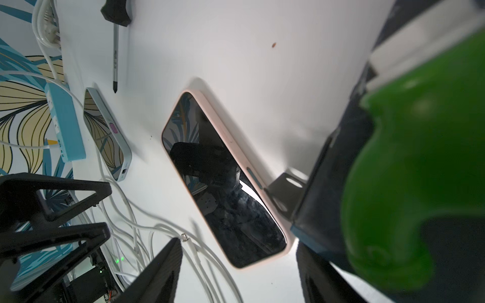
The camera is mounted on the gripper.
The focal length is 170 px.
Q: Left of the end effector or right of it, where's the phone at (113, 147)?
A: left
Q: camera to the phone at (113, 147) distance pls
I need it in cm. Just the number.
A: 26.2
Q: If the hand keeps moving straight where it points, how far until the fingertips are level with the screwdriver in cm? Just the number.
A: 15.8
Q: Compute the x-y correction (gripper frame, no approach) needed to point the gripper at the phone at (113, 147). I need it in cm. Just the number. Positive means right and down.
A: -19.5, 2.8
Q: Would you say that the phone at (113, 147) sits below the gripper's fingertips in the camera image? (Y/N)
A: N
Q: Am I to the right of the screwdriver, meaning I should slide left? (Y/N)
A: Y
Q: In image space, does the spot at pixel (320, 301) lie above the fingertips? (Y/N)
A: N
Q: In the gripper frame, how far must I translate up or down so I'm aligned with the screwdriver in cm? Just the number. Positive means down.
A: -12.4
